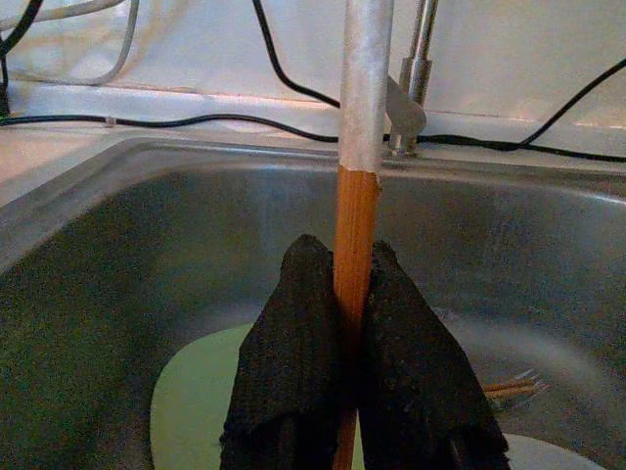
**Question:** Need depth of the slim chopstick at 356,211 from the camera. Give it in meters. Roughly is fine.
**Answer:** 0.07

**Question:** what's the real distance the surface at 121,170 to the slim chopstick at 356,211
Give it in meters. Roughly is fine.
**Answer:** 0.27

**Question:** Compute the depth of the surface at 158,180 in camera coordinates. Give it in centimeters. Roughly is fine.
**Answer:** 30

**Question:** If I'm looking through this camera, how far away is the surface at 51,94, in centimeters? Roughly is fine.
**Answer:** 39

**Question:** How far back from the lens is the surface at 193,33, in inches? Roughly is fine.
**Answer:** 15

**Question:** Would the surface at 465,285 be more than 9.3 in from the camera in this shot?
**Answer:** Yes

